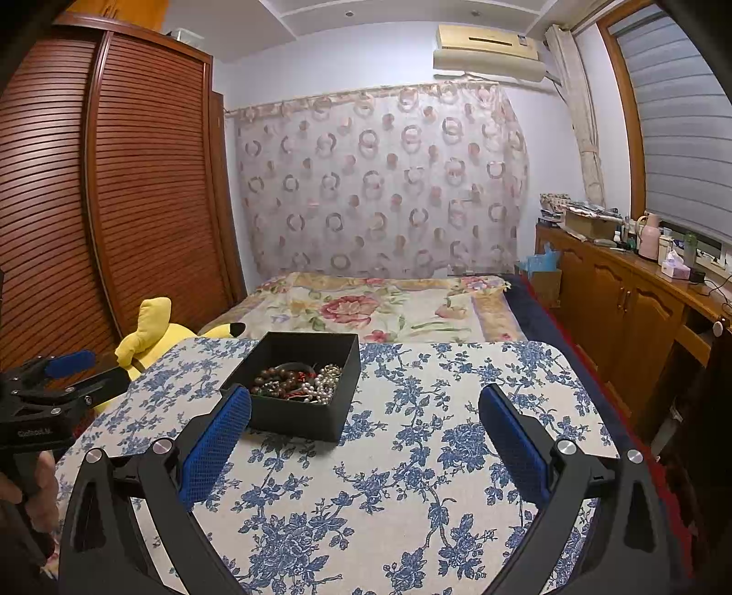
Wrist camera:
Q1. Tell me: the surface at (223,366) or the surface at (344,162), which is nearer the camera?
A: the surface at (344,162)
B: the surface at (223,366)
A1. B

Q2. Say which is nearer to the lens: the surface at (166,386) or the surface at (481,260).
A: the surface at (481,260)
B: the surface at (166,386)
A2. B

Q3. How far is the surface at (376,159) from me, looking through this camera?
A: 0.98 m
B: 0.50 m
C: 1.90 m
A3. C

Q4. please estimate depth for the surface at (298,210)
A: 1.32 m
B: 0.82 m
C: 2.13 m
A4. C

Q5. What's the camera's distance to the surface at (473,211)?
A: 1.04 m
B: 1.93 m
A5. B

